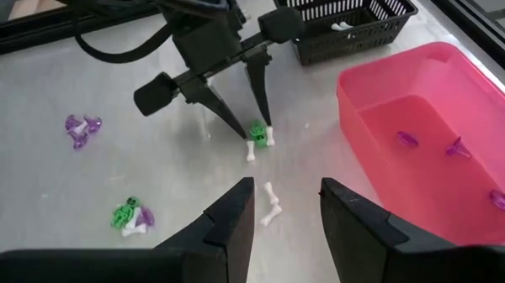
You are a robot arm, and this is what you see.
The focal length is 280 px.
how far do the fingers have to go forward to get to the pink bin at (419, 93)
Give it in m. Number only.
0.222
Operator check: the pink bin left or right of TCP?
right
In the eye-in-hand camera, how far vertically is the pink bin from the gripper's approach line in m? Number only. Use signs: + is down.
-0.003
